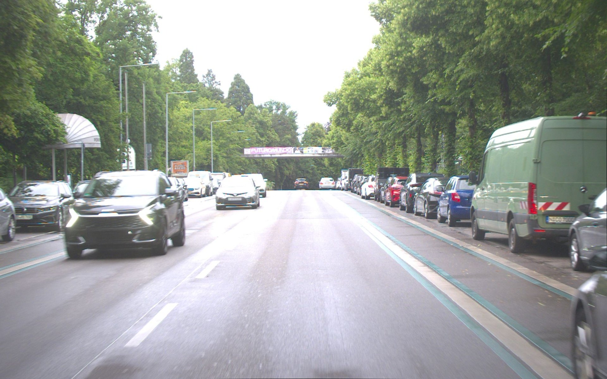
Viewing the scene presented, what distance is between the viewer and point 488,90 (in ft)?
155

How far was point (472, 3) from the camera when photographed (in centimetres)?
3331

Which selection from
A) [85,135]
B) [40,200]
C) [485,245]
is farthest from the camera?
[85,135]

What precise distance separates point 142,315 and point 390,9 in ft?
148

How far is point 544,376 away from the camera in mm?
8342

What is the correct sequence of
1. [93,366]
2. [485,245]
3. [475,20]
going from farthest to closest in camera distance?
1. [475,20]
2. [485,245]
3. [93,366]

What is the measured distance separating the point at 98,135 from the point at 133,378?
146ft

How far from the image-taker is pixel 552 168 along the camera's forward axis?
19690 millimetres

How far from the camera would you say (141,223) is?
2034 centimetres

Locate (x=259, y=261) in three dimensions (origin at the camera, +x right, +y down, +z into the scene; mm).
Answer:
(-725, 1306, 18638)

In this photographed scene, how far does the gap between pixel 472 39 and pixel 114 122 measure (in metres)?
31.7

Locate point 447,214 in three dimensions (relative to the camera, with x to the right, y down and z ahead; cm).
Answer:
(462, 90, 3429)

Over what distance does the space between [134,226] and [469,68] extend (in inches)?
893

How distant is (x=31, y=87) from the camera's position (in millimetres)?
27312

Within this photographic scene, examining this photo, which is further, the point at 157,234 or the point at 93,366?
the point at 157,234

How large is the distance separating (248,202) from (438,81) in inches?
480

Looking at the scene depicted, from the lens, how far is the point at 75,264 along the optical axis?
19171 millimetres

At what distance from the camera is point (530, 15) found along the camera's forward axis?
3122 centimetres

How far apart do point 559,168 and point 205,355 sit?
1198 centimetres

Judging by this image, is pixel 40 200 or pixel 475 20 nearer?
pixel 40 200

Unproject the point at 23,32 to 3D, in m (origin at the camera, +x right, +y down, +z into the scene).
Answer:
(-6.77, -3.71, 26.43)

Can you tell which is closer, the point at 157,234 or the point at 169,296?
the point at 169,296

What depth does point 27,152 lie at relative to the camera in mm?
50083
